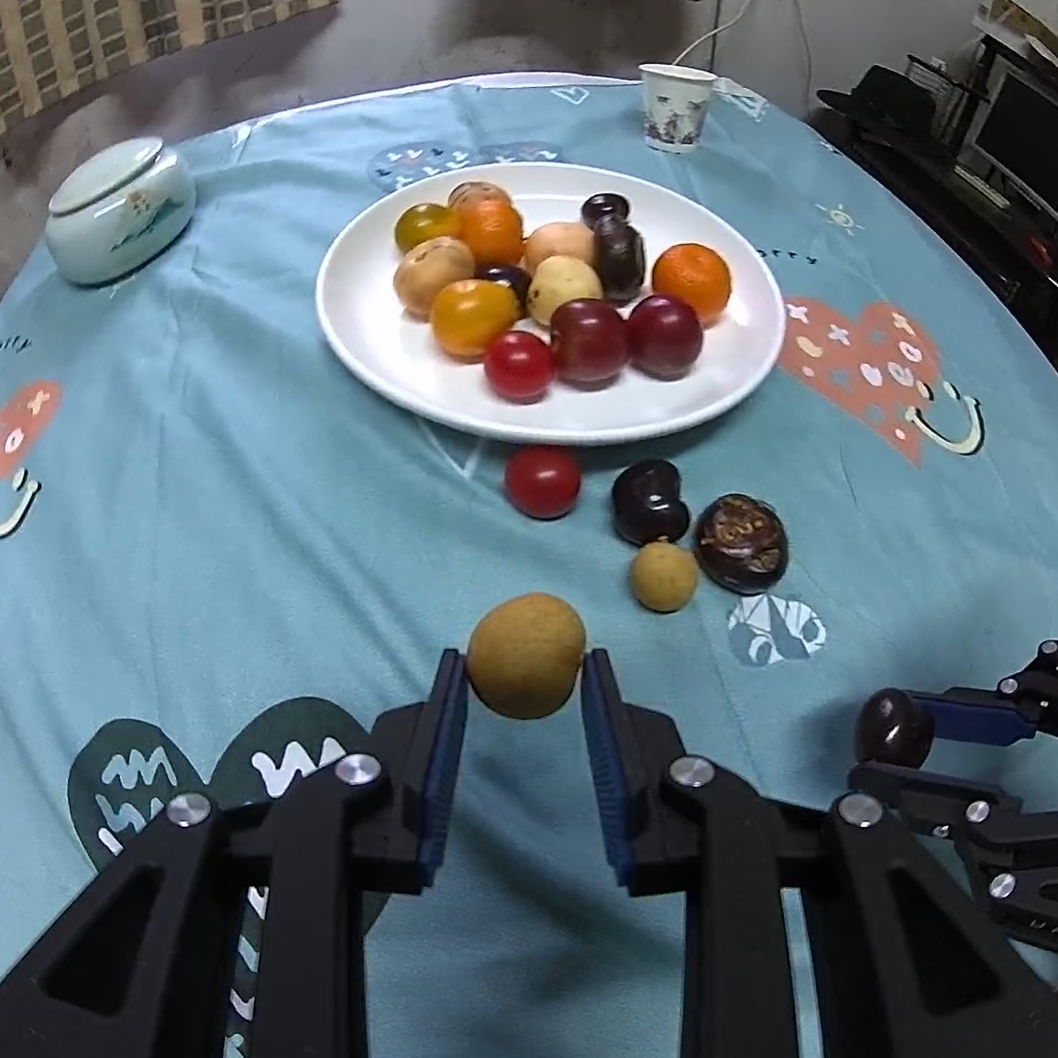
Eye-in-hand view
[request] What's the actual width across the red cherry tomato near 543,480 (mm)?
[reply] The red cherry tomato near 543,480: about 31 mm.
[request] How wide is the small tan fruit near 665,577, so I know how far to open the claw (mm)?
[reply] Just about 27 mm.
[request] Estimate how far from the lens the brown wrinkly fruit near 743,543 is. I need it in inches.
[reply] Around 8 in.
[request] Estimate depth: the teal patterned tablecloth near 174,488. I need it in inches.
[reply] That's 9 in.
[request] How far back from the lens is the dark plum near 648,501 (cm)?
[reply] Estimated at 22 cm.
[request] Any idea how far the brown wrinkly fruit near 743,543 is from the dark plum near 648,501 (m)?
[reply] Looks like 0.04 m.
